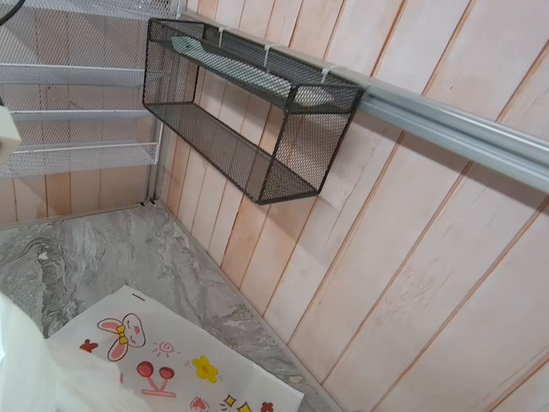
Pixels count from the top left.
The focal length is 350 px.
Query: distance from camera to point column 159, row 147 (centimeters)?
Result: 70.7
Query: Which has the larger depth value, point column 118, row 196 or point column 431, row 230?
Result: point column 118, row 196
Query: how far away is point column 128, row 189 from the camera in this shot
(in centimeters)
Result: 79.6
Query: What distance is point column 201, row 115 from the camera at (centimeters)?
Result: 62.3
Query: Please give distance of point column 329, row 78 from point column 435, row 178. (in centimeters)
Result: 16.2
Query: What's the z-distance of point column 435, row 178 from the camera (centimeters)?
Result: 47.4
